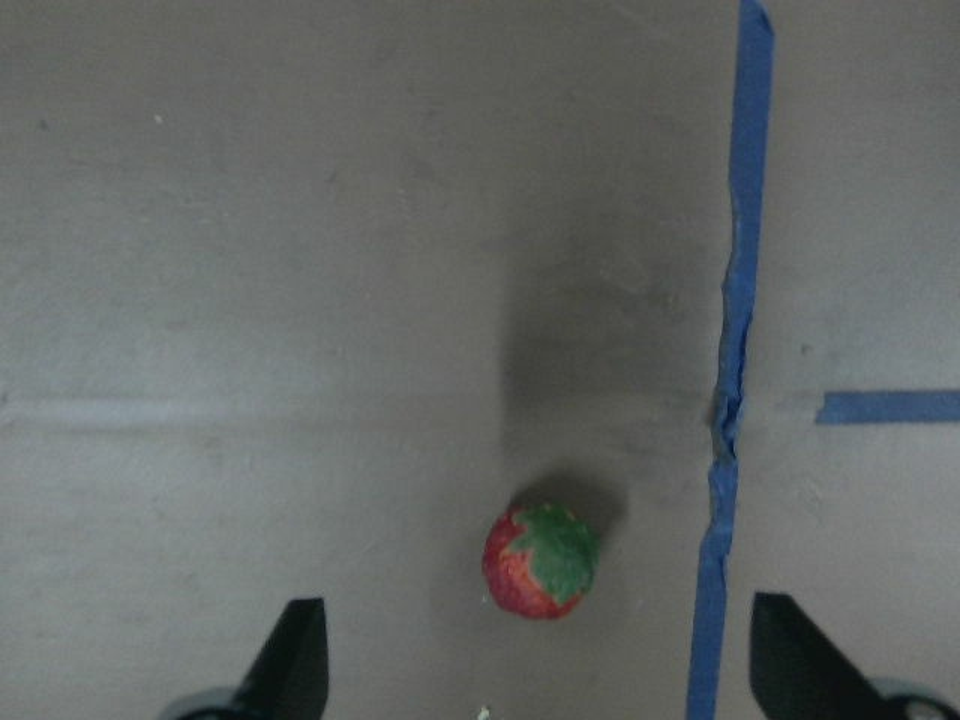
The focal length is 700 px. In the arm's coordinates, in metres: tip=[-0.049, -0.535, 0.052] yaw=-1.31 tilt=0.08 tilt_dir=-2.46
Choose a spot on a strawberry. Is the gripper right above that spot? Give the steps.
Strawberry: pixel (542, 554)
Spot straight below the gripper: (525, 560)
Gap right in the image ≈ 0.004 m
Gap up in the image ≈ 0.001 m
Image right, in the arm's axes = (cos(yaw), sin(yaw)) = (cos(-1.31), sin(-1.31)) = (0.258, -0.966)
Image up, in the arm's axes = (-sin(yaw), cos(yaw)) = (0.966, 0.258)
Move = gap right × image right + gap up × image up = 0.004 × (0.258, -0.966) + 0.001 × (0.966, 0.258) = (0.002, -0.004) m
New position = tip + move = (-0.049, -0.535) + (0.002, -0.004) = (-0.047, -0.539) m
Length of the move = √(0.002² + (-0.004)²) = 0.004 m
Lined up (within 0.02 m)? 0.004 < 0.02, so yes
